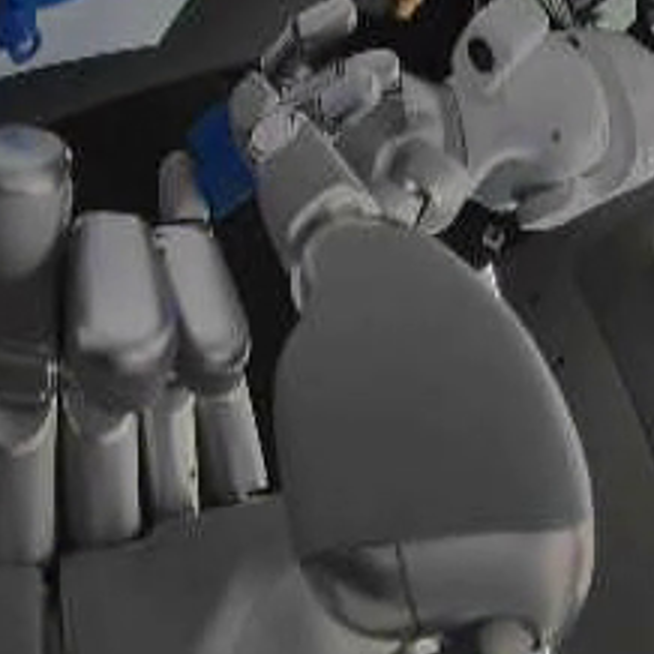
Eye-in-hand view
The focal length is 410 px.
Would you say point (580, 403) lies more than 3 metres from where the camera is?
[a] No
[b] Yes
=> [a] No
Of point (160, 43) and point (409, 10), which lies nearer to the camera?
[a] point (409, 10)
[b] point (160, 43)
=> [b] point (160, 43)
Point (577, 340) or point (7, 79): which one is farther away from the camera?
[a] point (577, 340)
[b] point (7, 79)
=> [a] point (577, 340)
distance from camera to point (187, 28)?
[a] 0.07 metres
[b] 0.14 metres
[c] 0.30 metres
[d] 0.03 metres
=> [c] 0.30 metres
